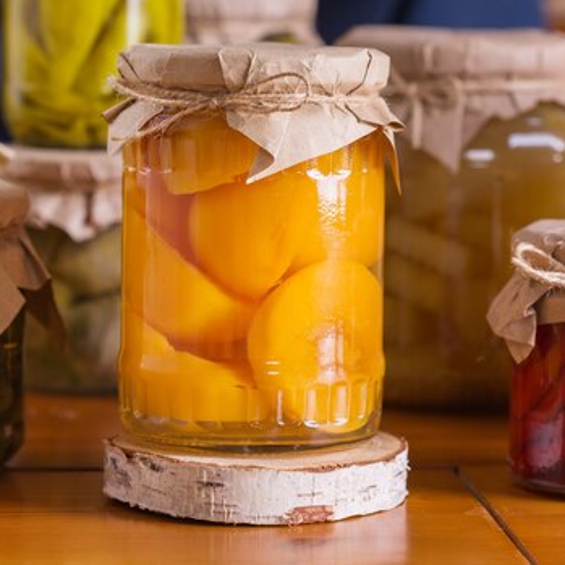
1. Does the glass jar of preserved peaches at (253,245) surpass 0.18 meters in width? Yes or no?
No.
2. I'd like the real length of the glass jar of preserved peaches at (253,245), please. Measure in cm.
About 15.3 centimeters.
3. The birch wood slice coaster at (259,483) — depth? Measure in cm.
About 114.9 centimeters.
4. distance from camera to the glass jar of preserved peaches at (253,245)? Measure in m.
About 1.140 meters.
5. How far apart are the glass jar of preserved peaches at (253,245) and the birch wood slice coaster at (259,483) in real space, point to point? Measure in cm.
About 9.1 centimeters.
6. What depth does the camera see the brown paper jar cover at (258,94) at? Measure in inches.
About 44.9 inches.
